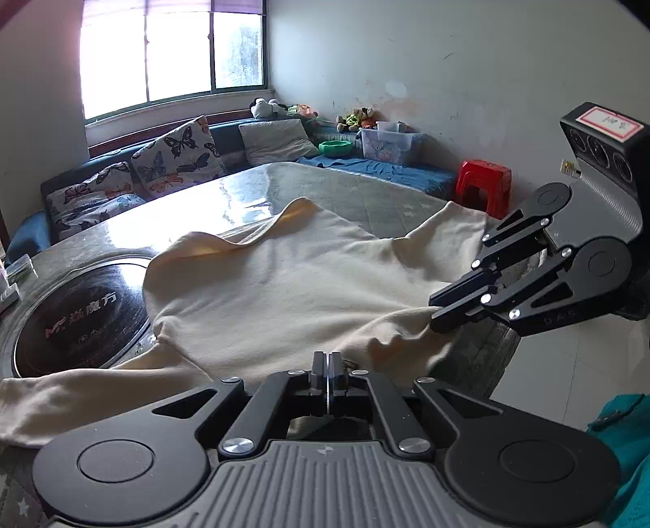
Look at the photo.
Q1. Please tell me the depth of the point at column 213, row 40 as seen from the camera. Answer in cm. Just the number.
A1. 213.6

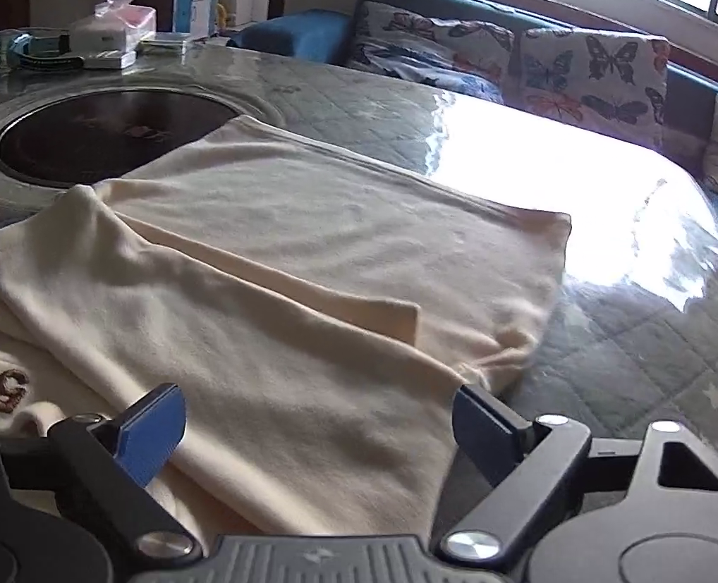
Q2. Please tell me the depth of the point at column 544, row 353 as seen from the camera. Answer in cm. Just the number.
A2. 26.0

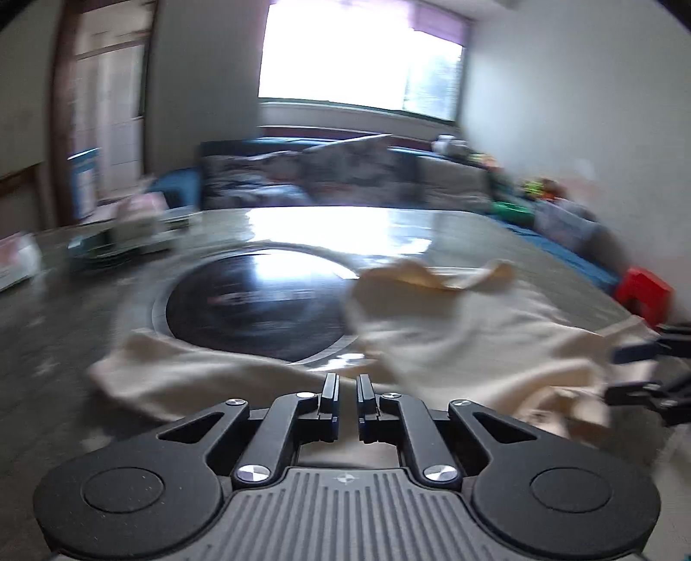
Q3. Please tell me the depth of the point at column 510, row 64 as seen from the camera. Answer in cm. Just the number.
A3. 200.1

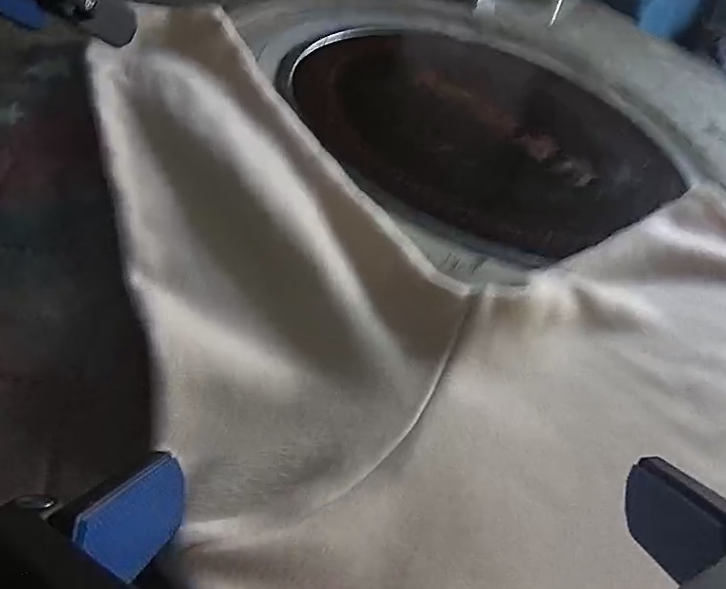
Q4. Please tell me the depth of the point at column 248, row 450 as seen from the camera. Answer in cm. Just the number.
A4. 16.6

